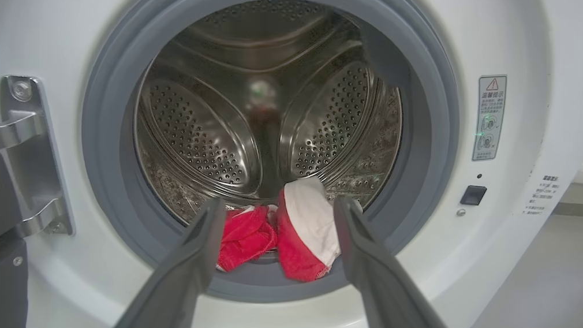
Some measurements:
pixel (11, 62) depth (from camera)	7.2in
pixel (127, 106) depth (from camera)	8.5in
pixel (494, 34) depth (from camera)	8.8in
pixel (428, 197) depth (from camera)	11.2in
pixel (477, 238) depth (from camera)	12.3in
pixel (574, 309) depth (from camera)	31.8in
